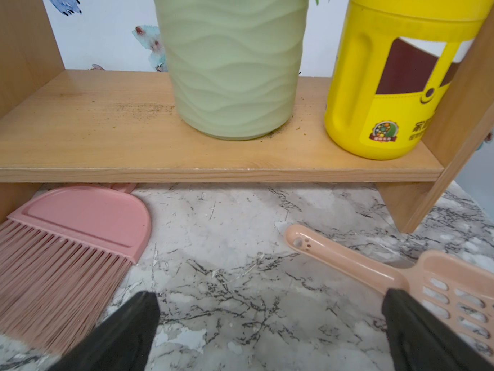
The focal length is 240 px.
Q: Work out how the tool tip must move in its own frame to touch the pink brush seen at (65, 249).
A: left: 15.5 cm, down: 4.8 cm, forward: 7.7 cm
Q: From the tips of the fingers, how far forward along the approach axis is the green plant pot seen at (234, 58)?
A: 9.3 cm
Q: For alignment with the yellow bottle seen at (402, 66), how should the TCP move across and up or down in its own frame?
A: right: 7.7 cm, up: 7.5 cm
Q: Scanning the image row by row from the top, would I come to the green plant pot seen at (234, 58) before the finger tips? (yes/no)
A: yes
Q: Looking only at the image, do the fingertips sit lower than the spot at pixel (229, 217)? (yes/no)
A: yes
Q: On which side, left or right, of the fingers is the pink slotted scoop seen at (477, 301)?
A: right
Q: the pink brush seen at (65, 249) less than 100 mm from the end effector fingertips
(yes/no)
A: no
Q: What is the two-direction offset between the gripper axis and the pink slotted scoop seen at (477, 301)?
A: right: 15.9 cm, down: 7.7 cm
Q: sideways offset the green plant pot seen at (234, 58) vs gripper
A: left: 1.9 cm
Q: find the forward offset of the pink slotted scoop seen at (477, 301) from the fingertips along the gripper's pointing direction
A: 5.9 cm
